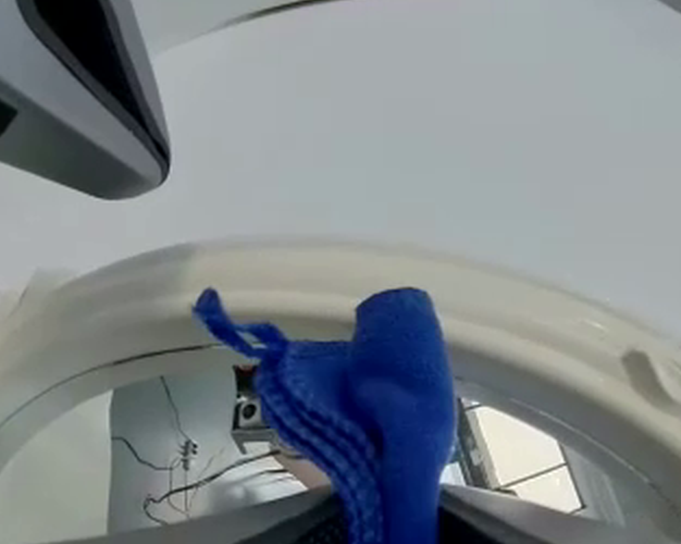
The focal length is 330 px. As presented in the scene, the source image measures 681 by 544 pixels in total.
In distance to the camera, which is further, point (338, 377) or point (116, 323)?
point (116, 323)

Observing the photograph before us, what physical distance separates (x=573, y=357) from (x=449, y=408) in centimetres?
5.6

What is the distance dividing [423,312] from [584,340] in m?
0.07

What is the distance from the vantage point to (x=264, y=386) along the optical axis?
101mm

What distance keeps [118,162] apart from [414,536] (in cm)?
14.1

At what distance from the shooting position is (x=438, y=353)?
0.09 metres

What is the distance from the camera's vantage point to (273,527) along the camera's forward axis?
0.214 ft

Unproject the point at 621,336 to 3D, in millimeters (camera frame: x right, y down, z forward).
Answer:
(106, 22, 96)

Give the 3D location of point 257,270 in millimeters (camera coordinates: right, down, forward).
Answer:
(-38, -1, 153)

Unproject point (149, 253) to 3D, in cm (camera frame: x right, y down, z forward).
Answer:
(-10.9, -1.2, 18.1)

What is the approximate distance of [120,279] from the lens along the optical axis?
0.568 ft

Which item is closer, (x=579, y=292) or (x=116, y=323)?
(x=579, y=292)

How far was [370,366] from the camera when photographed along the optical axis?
9.3cm

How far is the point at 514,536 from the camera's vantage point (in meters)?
0.05

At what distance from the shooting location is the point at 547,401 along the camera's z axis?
10.5 cm

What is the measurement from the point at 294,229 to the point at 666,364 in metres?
0.17

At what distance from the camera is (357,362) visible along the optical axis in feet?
0.31

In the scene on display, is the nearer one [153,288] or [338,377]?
[338,377]

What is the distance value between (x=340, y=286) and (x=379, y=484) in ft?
0.26

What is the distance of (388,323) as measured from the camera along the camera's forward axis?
0.319 ft
